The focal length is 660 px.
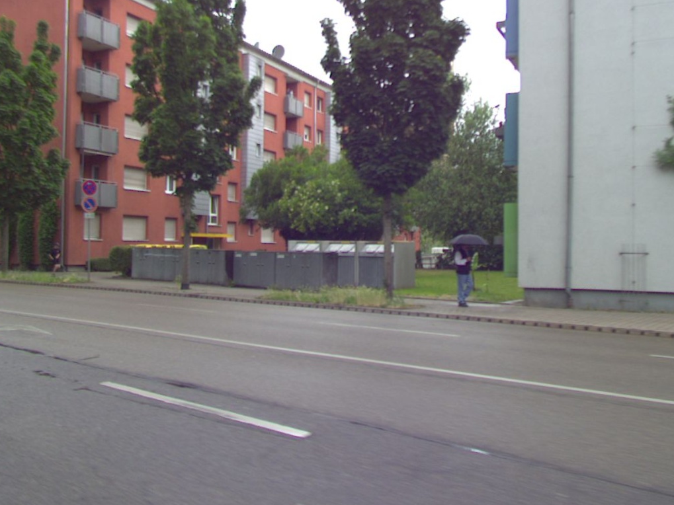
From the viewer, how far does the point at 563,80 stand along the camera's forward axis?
51.8 ft

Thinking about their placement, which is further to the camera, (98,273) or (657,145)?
(98,273)

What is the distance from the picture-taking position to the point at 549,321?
44.5 feet

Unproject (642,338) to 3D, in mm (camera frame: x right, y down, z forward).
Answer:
(5353, 1465, 11579)

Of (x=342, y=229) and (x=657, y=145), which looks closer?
(x=657, y=145)

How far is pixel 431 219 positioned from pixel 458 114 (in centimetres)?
2887

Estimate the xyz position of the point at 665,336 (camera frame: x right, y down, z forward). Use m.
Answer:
(5.76, 1.43, 11.61)

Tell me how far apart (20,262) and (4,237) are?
5.49 ft

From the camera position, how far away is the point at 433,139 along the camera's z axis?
15.5 metres

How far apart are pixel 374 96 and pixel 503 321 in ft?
19.3

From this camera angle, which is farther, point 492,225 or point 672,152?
point 492,225

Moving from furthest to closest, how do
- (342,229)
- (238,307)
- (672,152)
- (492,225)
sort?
(492,225) > (342,229) > (238,307) > (672,152)

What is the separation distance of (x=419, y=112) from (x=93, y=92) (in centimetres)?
2394

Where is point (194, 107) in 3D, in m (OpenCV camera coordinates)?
(-4.37, -4.34, 20.09)

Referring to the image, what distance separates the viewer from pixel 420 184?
16.1 meters

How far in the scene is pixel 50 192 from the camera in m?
29.1

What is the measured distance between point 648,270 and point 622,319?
199cm

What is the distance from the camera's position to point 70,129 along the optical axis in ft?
107

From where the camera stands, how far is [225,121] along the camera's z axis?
2247 centimetres

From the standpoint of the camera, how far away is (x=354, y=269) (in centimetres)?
2381

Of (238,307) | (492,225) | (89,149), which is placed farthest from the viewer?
(492,225)

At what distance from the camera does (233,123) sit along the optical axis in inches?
863

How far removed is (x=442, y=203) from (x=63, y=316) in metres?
30.3
